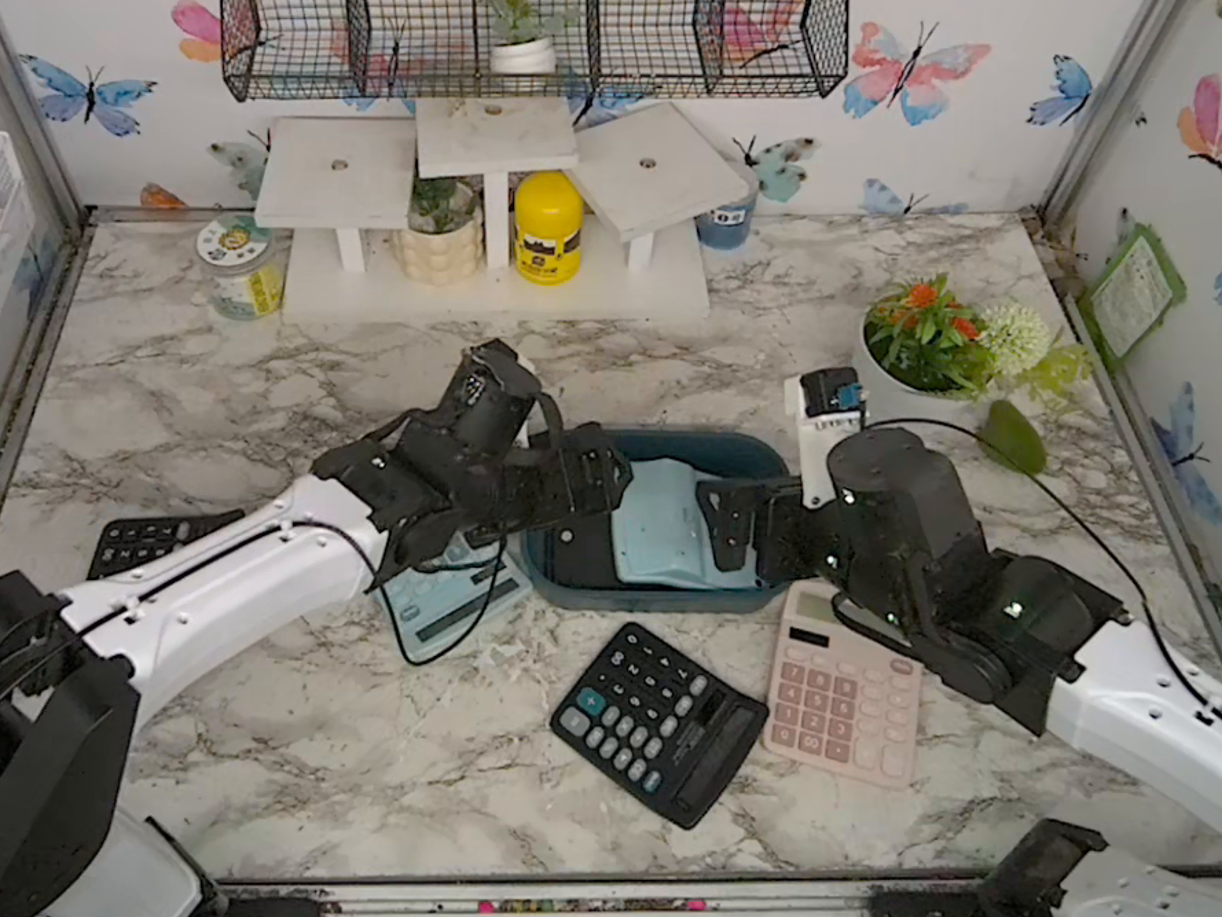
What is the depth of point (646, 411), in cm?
106.7
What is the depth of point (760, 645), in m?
0.90
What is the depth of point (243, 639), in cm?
52.4
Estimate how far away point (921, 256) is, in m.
1.20
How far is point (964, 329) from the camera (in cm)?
91.7
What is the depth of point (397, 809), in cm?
82.2
